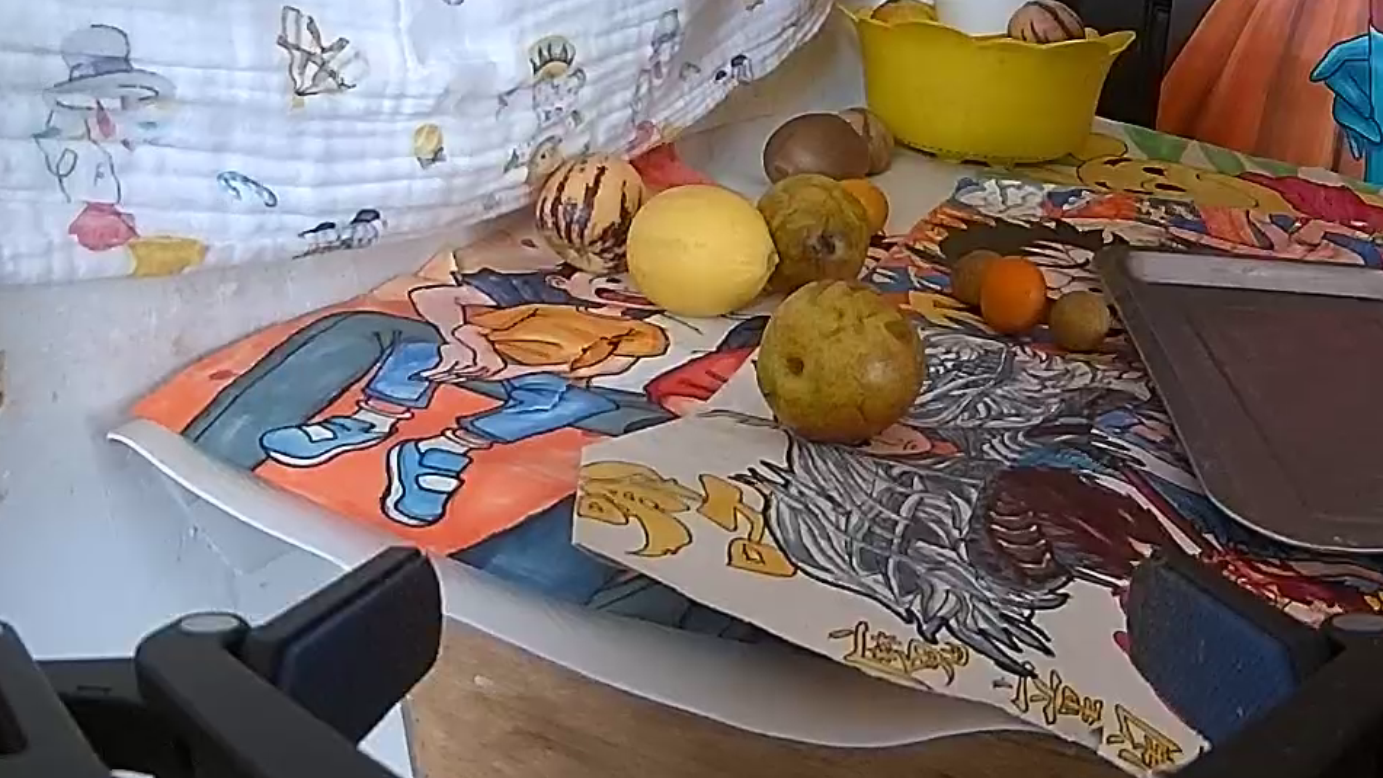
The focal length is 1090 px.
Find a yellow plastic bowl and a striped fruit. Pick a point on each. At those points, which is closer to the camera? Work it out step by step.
Yellow plastic bowl: pixel (957, 98), depth ≈ 71.4 cm
Striped fruit: pixel (594, 197), depth ≈ 45.8 cm
Comparison: 45.8 < 71.4
Answer: striped fruit
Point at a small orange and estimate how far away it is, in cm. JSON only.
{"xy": [1012, 294], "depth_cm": 44.3}
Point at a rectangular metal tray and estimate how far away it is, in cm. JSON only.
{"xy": [1344, 406], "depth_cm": 40.2}
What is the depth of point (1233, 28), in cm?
101.0
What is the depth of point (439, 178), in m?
0.394
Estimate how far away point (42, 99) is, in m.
0.244
